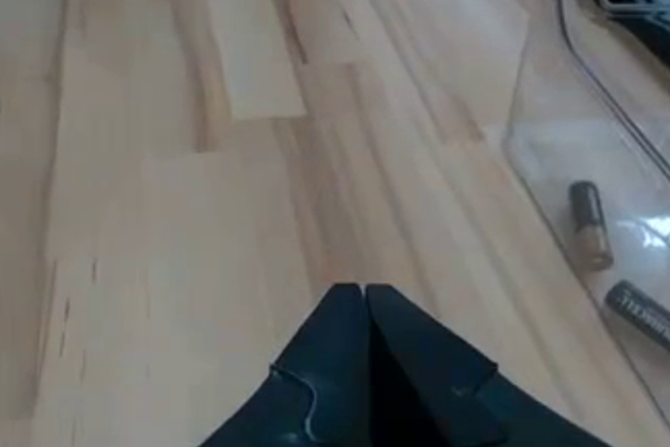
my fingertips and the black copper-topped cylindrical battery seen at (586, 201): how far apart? The gap is 24.9 cm.
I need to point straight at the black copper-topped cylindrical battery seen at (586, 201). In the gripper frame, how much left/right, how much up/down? Move 13.0 cm to the right and 5.8 cm down.
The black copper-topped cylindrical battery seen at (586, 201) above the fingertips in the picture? Yes.
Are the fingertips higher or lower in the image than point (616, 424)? The fingertips are higher in the image.
